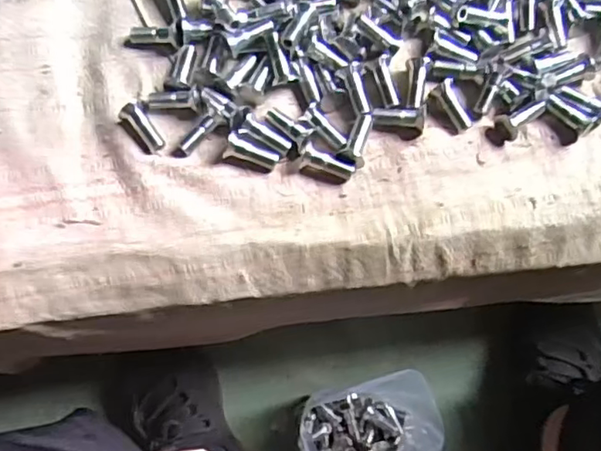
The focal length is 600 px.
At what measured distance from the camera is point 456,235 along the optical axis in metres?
0.39

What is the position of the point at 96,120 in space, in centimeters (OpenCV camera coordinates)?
(-14.0, -7.2, 41.6)

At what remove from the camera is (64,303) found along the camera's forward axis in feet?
1.26

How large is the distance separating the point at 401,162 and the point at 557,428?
0.28 metres

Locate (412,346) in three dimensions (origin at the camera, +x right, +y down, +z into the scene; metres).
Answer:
(0.127, 0.137, 0.684)

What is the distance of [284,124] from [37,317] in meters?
0.20

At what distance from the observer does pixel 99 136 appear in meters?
0.41

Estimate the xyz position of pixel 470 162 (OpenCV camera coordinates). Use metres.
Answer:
(0.114, -0.042, 0.406)

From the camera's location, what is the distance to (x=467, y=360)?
2.174 feet

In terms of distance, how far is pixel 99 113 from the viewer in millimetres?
418

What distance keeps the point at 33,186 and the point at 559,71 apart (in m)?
0.36

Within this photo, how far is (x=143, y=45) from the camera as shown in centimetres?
43.2

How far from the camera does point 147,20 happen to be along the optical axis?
0.44 metres

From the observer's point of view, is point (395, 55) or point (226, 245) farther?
point (395, 55)

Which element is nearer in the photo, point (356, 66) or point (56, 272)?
point (56, 272)

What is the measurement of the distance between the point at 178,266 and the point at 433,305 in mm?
258

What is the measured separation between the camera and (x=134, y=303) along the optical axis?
39.0 cm

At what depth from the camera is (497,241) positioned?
400mm

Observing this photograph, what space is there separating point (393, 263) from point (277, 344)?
289 millimetres

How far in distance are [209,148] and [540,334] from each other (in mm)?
420
